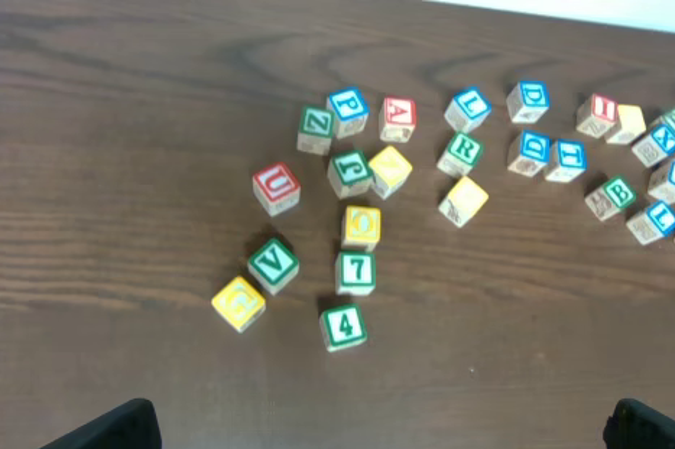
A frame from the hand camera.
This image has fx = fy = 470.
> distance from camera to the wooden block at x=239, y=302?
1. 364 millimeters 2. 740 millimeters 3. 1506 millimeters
1.
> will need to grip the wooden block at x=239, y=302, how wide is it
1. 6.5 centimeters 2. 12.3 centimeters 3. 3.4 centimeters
3.
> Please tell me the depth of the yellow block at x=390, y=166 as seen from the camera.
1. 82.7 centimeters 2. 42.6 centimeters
2.
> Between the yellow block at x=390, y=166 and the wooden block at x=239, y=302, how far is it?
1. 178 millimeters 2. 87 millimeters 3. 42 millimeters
1.
